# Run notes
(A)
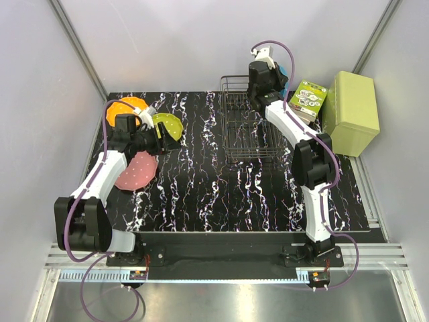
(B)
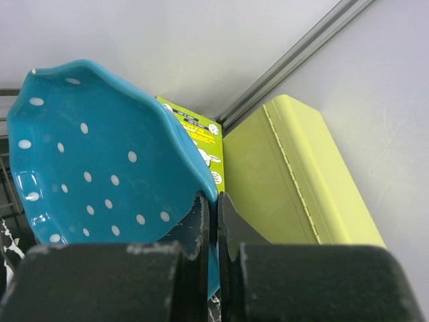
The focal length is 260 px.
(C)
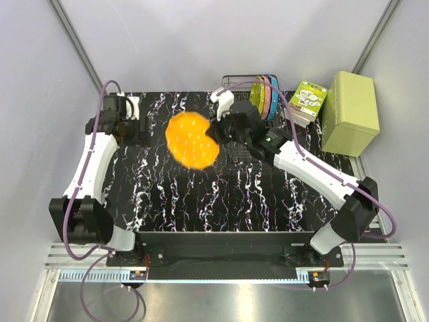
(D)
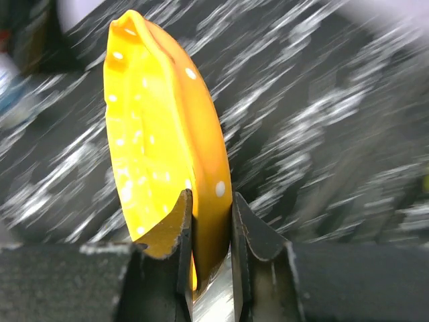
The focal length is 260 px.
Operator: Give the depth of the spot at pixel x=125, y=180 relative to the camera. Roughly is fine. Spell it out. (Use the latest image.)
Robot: Twenty-four centimetres.
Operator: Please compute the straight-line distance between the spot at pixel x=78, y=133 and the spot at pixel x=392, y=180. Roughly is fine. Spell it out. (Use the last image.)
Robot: Fifty-three centimetres.
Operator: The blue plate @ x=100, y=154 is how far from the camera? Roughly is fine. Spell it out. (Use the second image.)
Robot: Eighteen centimetres.
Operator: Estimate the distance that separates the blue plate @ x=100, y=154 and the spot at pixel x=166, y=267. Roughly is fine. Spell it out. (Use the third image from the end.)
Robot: Seventeen centimetres.
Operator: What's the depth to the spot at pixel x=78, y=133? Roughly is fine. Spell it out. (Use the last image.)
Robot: Forty-eight centimetres.
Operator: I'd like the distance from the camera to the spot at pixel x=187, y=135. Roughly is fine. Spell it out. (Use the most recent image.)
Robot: Eleven centimetres.
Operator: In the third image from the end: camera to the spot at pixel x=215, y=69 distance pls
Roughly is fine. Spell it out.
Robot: Forty-two centimetres.
